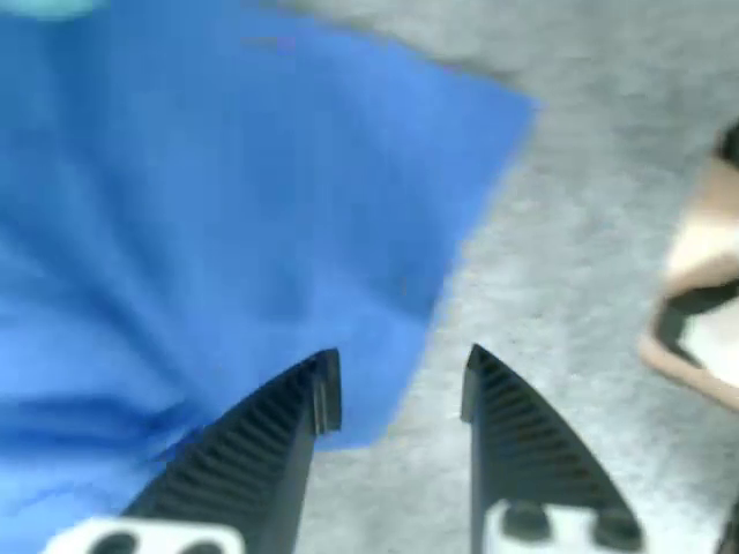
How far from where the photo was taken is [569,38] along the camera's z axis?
4.37 inches

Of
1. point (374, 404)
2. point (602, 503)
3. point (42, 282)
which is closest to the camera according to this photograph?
point (602, 503)

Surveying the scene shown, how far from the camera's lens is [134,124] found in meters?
0.115

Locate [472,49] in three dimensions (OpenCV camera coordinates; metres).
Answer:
(0.022, -0.049, 0.111)

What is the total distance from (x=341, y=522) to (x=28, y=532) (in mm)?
105

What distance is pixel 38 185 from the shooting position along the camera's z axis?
0.118m

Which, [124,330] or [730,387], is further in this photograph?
[730,387]

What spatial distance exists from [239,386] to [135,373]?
2.8 cm

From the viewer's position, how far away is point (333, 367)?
0.413 feet

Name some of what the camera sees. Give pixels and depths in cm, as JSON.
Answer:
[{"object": "blue shirt", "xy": [207, 185], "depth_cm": 12.2}]

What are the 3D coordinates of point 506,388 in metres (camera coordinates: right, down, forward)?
(0.030, 0.024, 0.112)

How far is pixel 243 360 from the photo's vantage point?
0.147 meters

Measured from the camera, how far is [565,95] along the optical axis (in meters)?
0.116

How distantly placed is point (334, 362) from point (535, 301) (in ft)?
0.189

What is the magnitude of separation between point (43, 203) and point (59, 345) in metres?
0.038

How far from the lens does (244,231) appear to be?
0.128m

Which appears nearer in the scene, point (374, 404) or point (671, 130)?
point (671, 130)

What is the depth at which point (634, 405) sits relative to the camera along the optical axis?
0.163 metres
